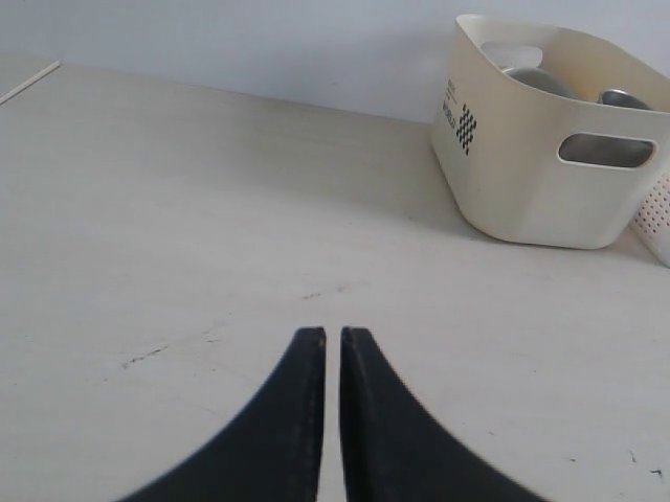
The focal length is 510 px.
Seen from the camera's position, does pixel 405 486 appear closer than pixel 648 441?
Yes

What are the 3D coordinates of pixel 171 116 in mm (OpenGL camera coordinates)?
(-181, 124, -580)

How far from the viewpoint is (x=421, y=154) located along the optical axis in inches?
23.22

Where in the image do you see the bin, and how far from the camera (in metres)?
(544, 145), 0.401 metres

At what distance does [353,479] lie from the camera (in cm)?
9.3

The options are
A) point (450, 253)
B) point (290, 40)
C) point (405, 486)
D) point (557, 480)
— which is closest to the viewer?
point (405, 486)

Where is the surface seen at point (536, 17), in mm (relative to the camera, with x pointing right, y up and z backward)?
(228, 236, -583)

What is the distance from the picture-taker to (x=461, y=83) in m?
0.50

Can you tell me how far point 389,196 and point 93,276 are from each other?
27.3 centimetres

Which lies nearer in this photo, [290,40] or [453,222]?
[453,222]

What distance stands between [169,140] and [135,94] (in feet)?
0.40

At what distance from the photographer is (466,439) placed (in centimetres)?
29.9

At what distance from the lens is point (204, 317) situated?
34.7 centimetres

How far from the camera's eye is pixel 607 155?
414 millimetres

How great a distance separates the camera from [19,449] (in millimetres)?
261

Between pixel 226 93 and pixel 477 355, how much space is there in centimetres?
45.7

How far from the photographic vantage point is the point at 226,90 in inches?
25.99

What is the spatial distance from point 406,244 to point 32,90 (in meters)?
0.46
